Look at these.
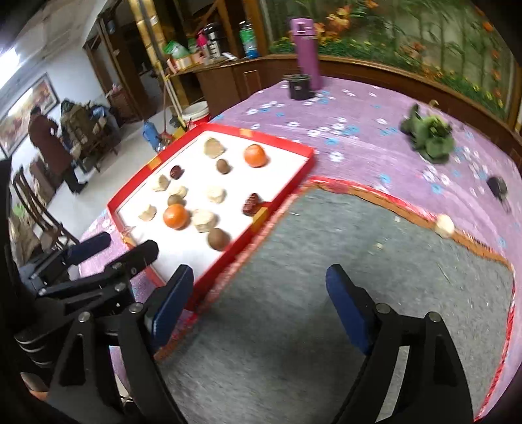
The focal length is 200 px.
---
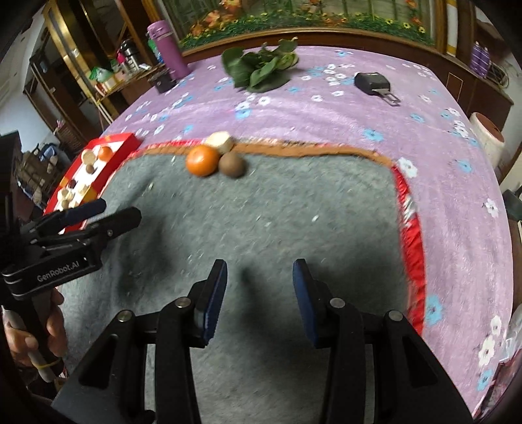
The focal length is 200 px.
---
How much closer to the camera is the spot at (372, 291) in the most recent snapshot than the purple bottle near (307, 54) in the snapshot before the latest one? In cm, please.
28.2
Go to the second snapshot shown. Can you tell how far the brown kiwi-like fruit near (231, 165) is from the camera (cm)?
17.5
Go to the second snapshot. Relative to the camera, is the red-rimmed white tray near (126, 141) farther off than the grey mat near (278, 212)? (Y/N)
Y
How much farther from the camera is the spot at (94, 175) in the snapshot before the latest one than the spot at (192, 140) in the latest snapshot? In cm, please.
194.9
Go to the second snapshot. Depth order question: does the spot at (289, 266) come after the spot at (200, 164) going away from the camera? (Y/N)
N
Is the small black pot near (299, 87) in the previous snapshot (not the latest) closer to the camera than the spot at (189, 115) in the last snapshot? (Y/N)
N
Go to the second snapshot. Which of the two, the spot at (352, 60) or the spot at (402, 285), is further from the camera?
spot at (352, 60)
